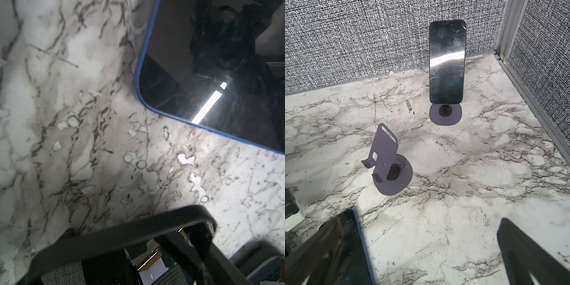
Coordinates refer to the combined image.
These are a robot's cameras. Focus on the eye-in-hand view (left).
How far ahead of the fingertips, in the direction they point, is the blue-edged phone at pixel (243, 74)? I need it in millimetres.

9 millimetres

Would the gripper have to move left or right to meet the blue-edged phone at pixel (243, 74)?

Right

